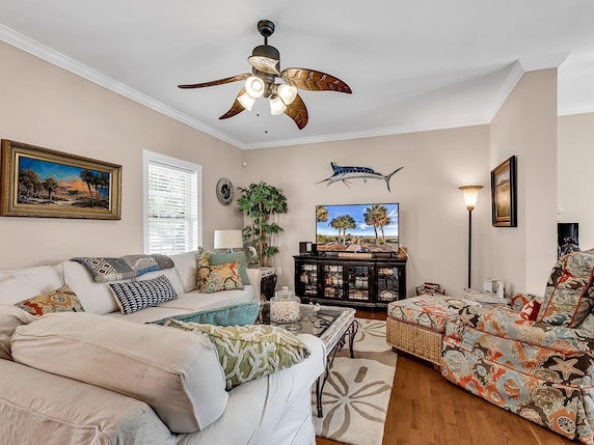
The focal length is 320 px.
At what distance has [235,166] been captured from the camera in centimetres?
540

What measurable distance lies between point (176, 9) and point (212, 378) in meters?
2.37

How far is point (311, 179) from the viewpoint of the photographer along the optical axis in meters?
5.22

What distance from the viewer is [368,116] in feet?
13.9

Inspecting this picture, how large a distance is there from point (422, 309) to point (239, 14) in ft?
8.96

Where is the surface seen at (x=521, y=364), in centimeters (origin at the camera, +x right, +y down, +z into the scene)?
(140, 89, 197)

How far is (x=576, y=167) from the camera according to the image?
387cm

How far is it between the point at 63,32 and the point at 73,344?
2.66m

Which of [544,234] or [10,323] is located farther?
[544,234]

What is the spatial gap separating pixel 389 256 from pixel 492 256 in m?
1.27

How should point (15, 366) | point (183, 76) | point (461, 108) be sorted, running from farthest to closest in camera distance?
point (461, 108)
point (183, 76)
point (15, 366)

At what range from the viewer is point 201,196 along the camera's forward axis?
4.55m

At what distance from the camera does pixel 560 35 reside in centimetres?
244

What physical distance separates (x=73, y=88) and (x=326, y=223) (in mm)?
3483

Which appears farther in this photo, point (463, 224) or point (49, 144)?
point (463, 224)

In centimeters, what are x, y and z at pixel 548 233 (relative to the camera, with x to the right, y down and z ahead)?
(217, 10, 272)

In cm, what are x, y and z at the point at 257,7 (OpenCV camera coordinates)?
(-27, -145, 214)

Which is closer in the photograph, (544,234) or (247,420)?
(247,420)

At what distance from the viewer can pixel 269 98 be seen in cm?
248

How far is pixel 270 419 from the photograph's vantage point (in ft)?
3.58

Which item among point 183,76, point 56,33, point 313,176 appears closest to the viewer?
point 56,33

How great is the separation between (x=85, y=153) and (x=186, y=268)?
1.52m

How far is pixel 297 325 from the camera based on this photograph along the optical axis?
2256mm
